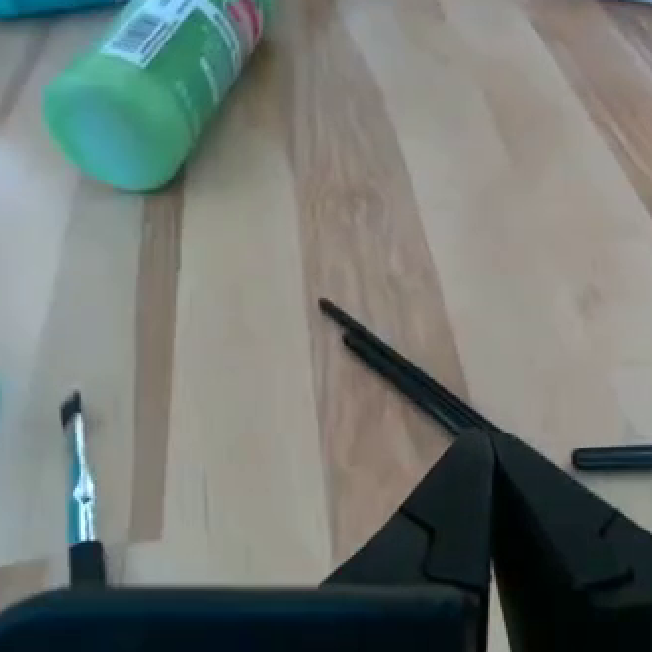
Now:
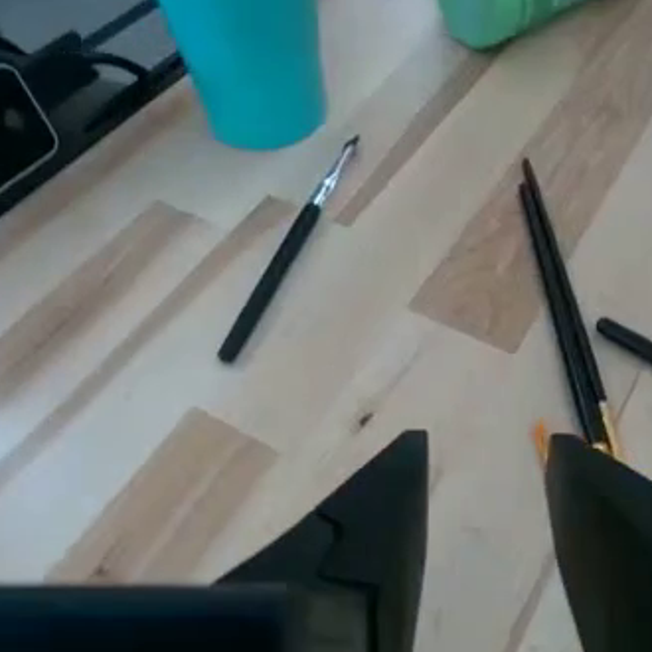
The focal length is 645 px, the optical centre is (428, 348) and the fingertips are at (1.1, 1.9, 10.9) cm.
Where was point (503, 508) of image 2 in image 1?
out of view
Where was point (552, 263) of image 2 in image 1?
[456, 414]
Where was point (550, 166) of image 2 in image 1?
[353, 294]
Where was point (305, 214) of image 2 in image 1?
[79, 560]
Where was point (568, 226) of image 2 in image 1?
[434, 355]
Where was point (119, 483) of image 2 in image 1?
out of view
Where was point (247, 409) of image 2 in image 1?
out of view
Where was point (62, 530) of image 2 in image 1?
out of view
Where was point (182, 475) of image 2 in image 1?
out of view
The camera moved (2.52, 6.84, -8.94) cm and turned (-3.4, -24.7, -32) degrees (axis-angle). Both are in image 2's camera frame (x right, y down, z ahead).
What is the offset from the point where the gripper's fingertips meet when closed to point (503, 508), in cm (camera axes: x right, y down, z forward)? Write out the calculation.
In image 1: out of view, so can't triangulate
Depth ≈ 20.4 cm
Right of the camera = (x - centre x) × depth / focal length = (503 - 428) × 20.4 / 645 = 2.4 cm
Down from the camera = (y - centre y) × depth / focal length = (508 - 348) × 20.4 / 645 = 5.1 cm
Offset = (right, down, depth) - fingertips = (2.4, 5.1, 20.4) - (1.1, 1.9, 10.9) = (1.3, 3.2, 9.5) cm
Would closing now pinch that exact spot? no
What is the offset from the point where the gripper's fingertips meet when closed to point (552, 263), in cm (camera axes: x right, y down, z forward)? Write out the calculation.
In image 1: (456, 414)
Lens distortion: small
Corrected for the turn = (456, 414) rotated by (3.4, 24.7, 32) degrees = (707, 469)
Disparity in y = 469 - 263 = 206 px
Pixels from centre = 469 - 348 = 121 px
Depth = (focal length × move down - pixels from centre × move ahead) / disparity = (645 × 6.84 - 121 × (-8.94)) / 206 = (4411.8 - (-1081.74)) / 206 = 5493.54 / 206 = 26.7 cm
Right of the camera = (x - centre x) × depth / focal length = (552 - 428) × 26.7 / 645 = 5.1 cm
Down from the camera = (y - centre y) × depth / focal length = (263 - 348) × 26.7 / 645 = -3.5 cm
Offset = (right, down, depth) - fingertips = (5.1, -3.5, 26.7) - (1.1, 1.9, 10.9) = (4.0, -5.4, 15.8) cm
Would closing now pinch that exact spot? no
